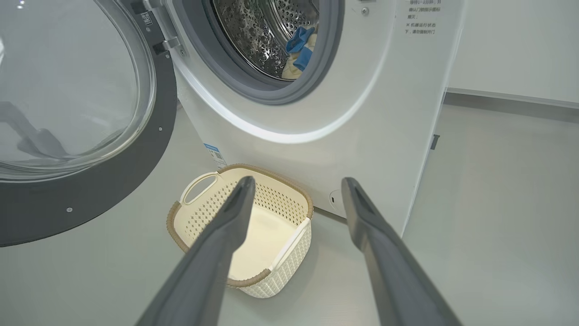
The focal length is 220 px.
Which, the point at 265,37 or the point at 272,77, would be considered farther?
the point at 265,37

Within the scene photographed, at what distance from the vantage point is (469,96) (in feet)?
2.836

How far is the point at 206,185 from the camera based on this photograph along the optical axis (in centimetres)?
73.2

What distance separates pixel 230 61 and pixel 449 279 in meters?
0.635

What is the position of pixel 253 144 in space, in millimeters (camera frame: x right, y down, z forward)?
(-78, -42, 534)

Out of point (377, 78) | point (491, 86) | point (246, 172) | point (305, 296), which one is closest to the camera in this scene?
point (377, 78)

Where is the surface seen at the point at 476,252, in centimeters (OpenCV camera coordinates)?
(40.4, 19.2, 45.4)

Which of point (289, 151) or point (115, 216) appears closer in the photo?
point (289, 151)

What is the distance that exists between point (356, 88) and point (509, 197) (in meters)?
0.539

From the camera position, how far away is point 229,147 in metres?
0.607

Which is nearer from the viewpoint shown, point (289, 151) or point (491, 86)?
point (289, 151)

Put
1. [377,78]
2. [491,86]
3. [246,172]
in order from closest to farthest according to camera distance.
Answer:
[377,78] → [246,172] → [491,86]

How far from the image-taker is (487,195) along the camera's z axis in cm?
54.5

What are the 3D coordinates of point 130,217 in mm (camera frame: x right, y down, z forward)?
(-503, 178, 711)

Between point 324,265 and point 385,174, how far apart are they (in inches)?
10.01

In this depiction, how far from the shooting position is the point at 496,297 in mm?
390

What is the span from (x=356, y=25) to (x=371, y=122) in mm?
131

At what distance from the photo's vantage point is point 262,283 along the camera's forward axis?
0.371 meters

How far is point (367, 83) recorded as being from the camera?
0.296m

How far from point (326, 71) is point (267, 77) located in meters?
0.183

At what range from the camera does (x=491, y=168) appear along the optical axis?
1.969ft

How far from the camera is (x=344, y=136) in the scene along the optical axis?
0.374m

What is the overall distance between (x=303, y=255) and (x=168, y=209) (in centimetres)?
46.7
